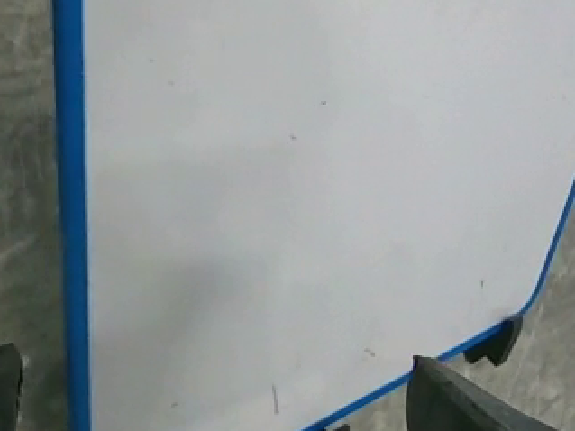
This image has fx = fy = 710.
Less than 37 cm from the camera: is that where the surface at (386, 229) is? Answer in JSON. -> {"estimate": true}
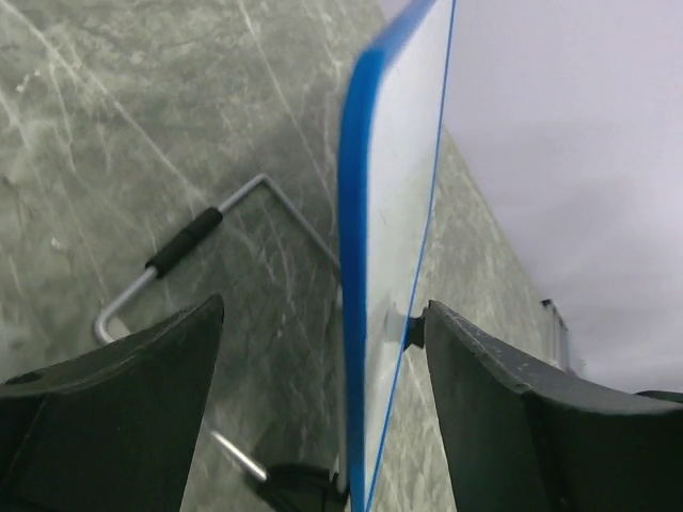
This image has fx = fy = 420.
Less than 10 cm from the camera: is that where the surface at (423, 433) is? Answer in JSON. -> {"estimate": false}
